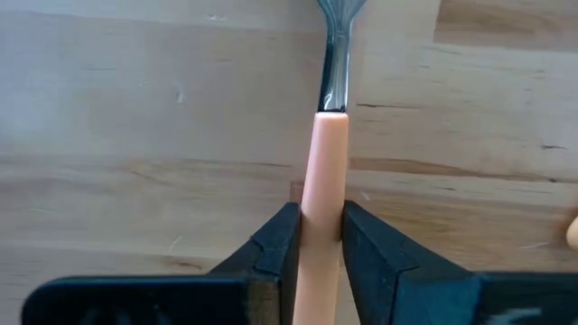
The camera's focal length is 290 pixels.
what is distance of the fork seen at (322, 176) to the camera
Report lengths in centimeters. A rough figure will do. 10 cm.
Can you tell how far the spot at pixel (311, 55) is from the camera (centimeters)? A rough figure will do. 10 cm.
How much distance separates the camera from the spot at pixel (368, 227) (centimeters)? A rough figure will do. 8 cm.
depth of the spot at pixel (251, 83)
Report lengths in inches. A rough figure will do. 4 in.
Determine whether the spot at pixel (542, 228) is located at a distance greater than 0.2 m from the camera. No.
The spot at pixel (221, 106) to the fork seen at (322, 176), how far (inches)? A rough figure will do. 2 in.
